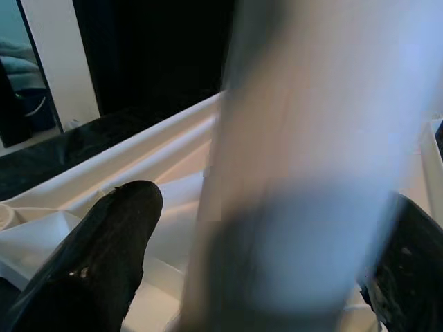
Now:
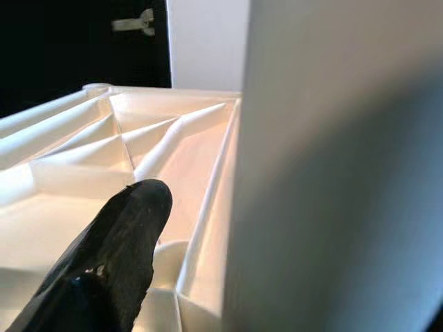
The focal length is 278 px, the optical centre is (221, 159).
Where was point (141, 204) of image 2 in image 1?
on the gripper
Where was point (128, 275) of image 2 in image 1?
on the gripper
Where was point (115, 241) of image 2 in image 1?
on the gripper
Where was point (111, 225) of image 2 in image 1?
on the gripper
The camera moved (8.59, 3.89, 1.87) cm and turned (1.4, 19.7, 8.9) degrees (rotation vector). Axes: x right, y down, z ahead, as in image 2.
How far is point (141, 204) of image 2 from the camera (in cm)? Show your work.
In image 1: it moves with the camera, so can't triangulate
Depth ~ 7.5 cm
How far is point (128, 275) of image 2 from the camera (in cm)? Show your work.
In image 1: it moves with the camera, so can't triangulate
Depth ~ 6.3 cm
